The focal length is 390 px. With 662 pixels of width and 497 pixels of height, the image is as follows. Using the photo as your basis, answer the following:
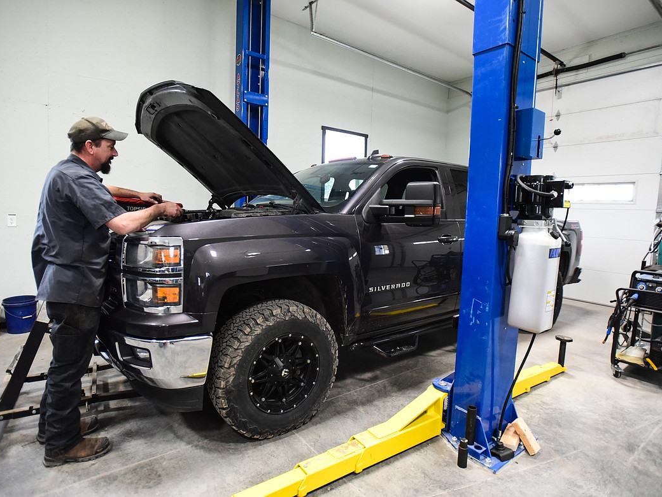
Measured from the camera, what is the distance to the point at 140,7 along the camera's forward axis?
4.92 metres

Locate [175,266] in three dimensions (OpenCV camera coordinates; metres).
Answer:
(-0.75, 0.08, 1.86)

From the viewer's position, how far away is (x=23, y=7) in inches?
167

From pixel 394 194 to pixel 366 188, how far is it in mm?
619

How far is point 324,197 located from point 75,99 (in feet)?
12.1

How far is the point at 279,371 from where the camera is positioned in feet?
7.09

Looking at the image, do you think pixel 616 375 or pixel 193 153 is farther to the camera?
pixel 616 375

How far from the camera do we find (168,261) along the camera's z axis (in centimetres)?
185

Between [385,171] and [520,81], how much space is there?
1072mm

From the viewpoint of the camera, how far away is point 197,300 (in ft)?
6.23

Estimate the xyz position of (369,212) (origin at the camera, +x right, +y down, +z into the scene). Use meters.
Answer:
(0.26, -0.24, 2.60)

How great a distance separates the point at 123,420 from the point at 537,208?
2738 millimetres

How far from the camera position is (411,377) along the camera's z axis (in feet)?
10.4

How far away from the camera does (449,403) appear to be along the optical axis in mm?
2248

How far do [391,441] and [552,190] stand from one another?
154 centimetres

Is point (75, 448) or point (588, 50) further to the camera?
point (588, 50)

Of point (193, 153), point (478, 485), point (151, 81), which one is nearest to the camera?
point (478, 485)

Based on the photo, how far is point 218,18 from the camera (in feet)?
18.3

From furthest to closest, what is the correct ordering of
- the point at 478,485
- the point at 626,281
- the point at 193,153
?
the point at 626,281 → the point at 193,153 → the point at 478,485

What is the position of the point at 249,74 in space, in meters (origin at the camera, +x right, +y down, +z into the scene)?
(-1.12, -2.42, 5.37)

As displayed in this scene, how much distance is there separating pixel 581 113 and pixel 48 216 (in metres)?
7.84

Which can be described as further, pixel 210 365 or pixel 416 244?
pixel 416 244

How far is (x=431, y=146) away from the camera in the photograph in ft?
31.3
